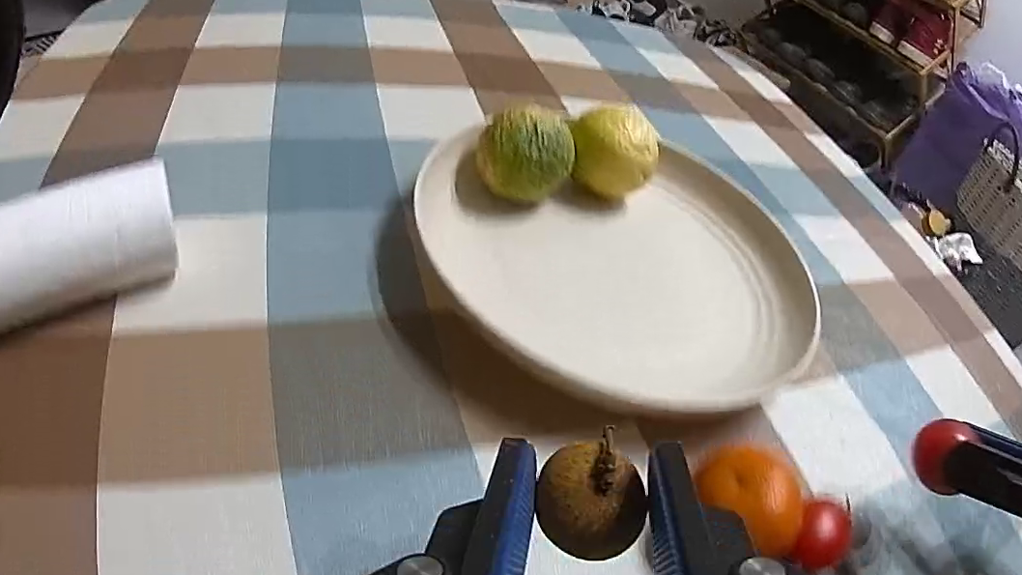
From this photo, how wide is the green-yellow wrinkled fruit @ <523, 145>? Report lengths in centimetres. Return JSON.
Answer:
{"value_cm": 4.8}
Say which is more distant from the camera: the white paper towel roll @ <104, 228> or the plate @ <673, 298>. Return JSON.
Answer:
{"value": "plate"}
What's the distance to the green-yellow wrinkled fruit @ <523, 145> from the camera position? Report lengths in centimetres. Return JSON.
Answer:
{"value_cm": 26.8}
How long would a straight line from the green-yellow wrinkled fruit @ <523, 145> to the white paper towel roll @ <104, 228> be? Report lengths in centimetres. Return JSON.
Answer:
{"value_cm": 18.6}
